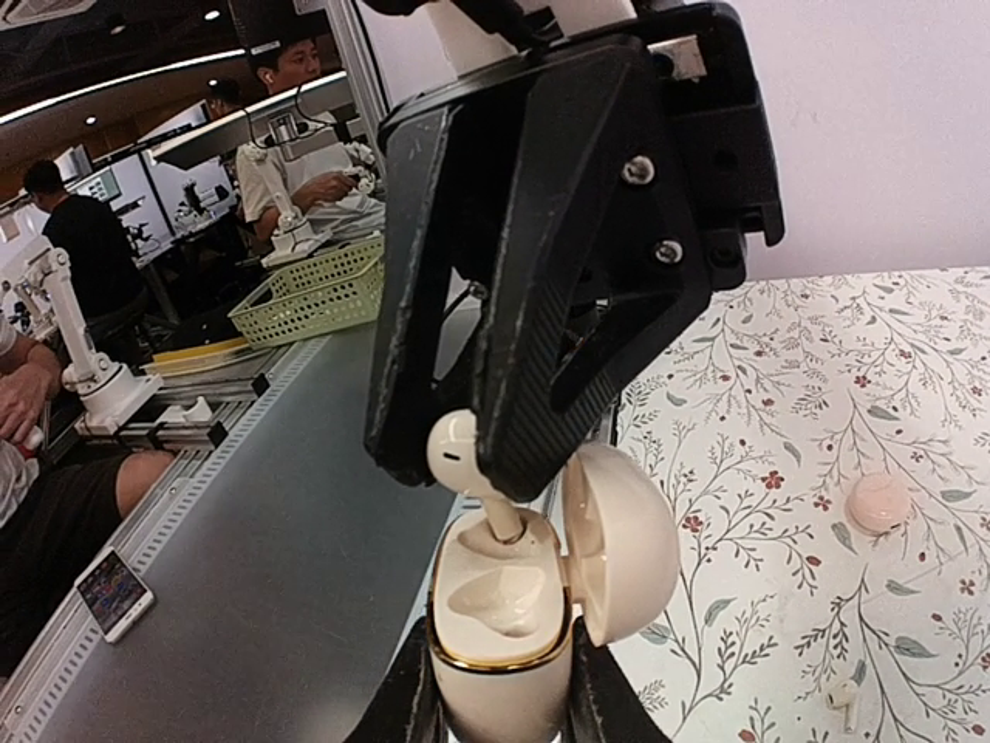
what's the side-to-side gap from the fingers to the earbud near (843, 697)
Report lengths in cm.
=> Approximately 20.0 cm to the right.
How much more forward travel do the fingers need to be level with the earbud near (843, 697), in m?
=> I'd say 0.054 m.
